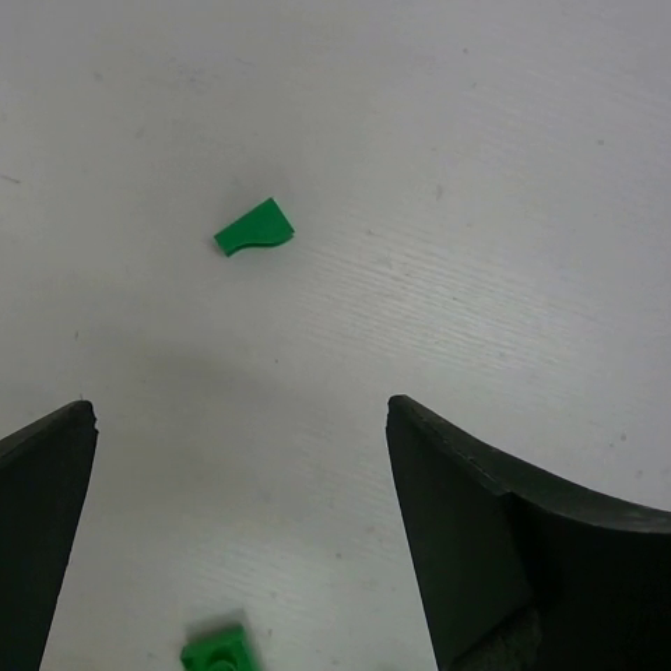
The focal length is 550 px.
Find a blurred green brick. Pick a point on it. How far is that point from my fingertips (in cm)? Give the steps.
Where the fingertips would meet: pixel (240, 411), depth ~ 14.9 cm
Blurred green brick: pixel (218, 653), depth ~ 25.9 cm
Ahead = object depth - fingertip depth = 25.9 - 14.9 = 11.0 cm
Right of the fingertips ~ -1.4 cm
Down from the fingertips ~ 12.9 cm
Distance = sqrt(ahead**2 + right**2 + down**2) = sqrt(11.0**2 + (-1.4)**2 + 12.9**2) = 17.0 cm
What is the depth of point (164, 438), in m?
0.266
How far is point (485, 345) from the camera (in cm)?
26.0
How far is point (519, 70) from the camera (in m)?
0.256
